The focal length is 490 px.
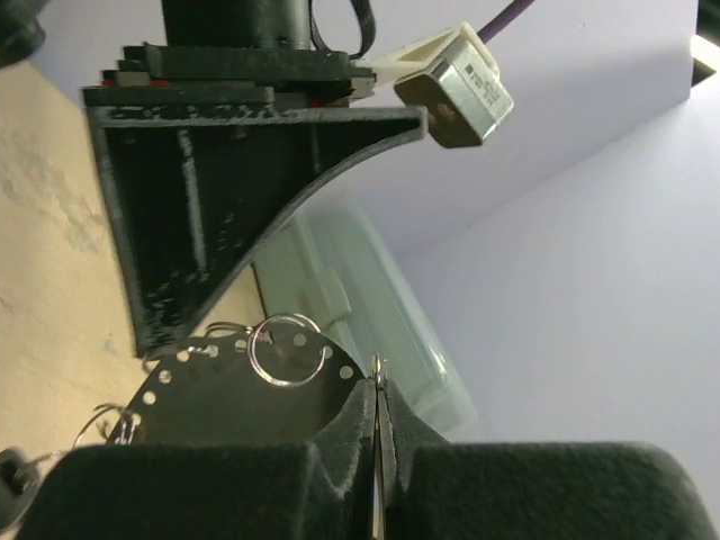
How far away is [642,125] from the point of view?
97.8cm

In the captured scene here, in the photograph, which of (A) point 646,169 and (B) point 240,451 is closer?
(B) point 240,451

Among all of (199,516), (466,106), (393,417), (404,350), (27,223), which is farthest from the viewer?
(404,350)

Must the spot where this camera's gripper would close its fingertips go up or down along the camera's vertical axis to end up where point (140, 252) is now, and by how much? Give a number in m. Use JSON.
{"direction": "up", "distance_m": 0.034}

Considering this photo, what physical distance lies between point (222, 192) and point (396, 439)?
102 mm

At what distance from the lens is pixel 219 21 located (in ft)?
0.571

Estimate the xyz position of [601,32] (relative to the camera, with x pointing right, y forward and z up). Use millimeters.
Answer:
(411, 810, 405)

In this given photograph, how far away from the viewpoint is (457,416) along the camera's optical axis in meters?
0.694

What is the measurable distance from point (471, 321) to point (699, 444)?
0.396m

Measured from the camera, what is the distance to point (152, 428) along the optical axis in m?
0.149

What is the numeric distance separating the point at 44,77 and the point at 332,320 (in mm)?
452

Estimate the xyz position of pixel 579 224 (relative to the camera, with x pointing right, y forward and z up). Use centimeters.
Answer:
(42.3, 91.7, 8.7)

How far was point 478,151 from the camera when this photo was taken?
2.971 feet

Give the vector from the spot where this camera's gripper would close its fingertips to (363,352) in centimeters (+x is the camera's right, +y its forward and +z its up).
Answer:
(0.1, 51.9, -8.5)

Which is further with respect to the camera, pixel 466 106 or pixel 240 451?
pixel 466 106

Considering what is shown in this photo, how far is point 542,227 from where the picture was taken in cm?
94.9

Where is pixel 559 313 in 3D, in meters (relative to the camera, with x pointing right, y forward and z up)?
(0.353, 0.843, -0.077)

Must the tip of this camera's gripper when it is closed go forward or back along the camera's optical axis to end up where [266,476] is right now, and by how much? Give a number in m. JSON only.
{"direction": "back", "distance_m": 0.115}

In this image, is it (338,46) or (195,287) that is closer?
(195,287)

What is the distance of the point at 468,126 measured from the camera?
8.31 inches

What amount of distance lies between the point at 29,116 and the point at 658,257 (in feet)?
2.998

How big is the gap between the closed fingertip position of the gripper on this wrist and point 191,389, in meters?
0.059

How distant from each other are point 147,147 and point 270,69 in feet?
0.172

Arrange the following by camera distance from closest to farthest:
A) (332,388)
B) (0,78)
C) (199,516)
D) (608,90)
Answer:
(199,516), (332,388), (0,78), (608,90)

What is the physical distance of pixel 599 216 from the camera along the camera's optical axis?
910 millimetres

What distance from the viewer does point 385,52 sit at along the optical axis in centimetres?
71.3

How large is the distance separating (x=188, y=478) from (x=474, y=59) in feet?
0.687
